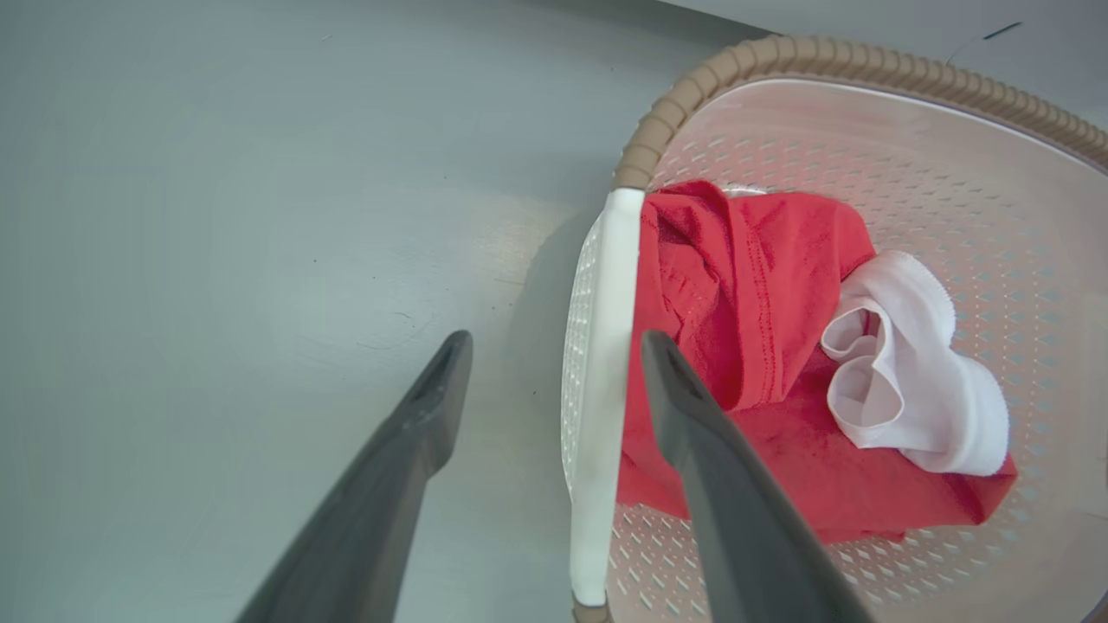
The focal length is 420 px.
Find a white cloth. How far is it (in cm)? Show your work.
Location: (913, 396)
Opposite edges: (847, 278), (956, 472)
Size in the image = √((956 - 847)² + (472 - 278)²) = 223 px
Physical size ≈ 10.5 cm
Distance = focal length × physical size / size in the image = 420 × 10.5 / 223 = 19.8 cm
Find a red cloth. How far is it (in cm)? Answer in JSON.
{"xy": [748, 258], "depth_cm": 19.6}
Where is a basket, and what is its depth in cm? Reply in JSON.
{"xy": [852, 122], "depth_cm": 16.7}
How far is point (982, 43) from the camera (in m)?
0.25
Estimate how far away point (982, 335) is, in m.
0.24
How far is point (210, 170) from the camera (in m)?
0.21
